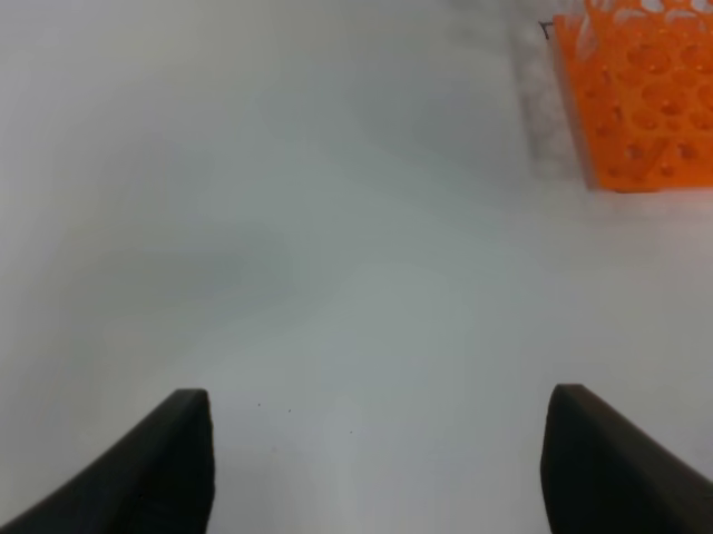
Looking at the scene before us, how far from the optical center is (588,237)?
1.418 feet

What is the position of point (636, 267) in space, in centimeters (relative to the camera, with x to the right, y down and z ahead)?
(16.9, -0.2, 41.9)

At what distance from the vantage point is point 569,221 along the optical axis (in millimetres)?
440

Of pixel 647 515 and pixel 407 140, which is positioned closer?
pixel 647 515

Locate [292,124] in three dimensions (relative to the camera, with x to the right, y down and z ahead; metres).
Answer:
(-0.051, -0.106, 0.489)

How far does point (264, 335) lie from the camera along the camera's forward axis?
38.0 centimetres

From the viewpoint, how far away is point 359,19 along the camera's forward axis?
22.31 inches

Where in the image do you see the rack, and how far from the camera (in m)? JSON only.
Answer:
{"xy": [646, 100], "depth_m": 0.423}

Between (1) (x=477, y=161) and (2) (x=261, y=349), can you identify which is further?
(1) (x=477, y=161)

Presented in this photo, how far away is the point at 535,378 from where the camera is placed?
0.370 meters

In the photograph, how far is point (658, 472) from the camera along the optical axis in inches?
3.96

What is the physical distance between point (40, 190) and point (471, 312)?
28.6 cm

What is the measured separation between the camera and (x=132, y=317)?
385 mm

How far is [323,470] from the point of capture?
1.099 feet

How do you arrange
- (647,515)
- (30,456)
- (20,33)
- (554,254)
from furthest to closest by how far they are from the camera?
(20,33) > (554,254) > (30,456) > (647,515)

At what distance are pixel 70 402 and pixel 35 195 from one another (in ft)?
0.512

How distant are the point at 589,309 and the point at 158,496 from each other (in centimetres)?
33.1

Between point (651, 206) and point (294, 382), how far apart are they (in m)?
0.265
